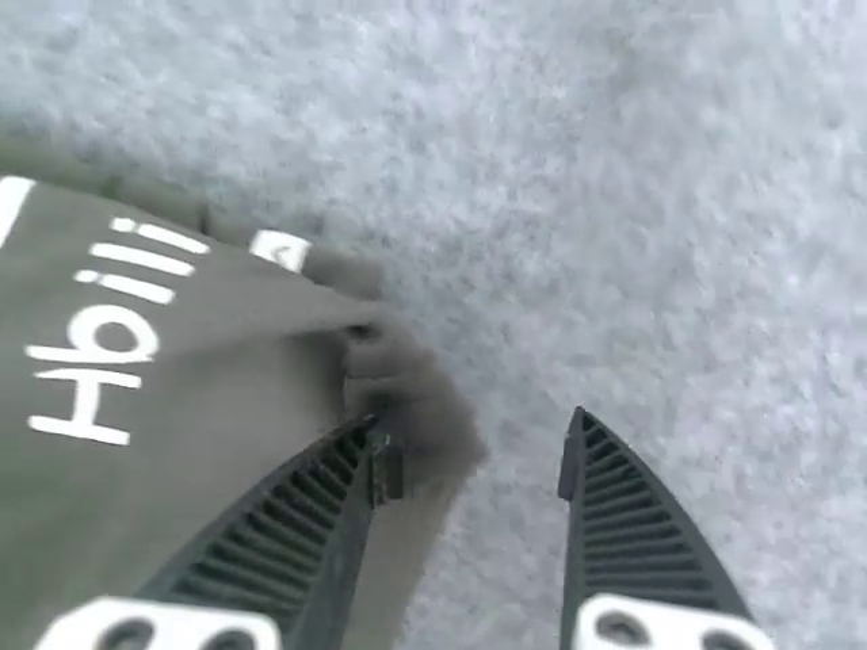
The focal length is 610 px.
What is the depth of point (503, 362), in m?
0.159
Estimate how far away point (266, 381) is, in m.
0.136
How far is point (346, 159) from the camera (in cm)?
14.8
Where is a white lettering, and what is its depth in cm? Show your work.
Pixel: (100, 352)
Edge pixels: (92, 306), (92, 362)
Size in pixels = 362 - 306 = 56 px
True size ~ 1.2 cm
Depth = focal length * true size / size in pixels = 610 * 1.2 / 56 = 13.1 cm
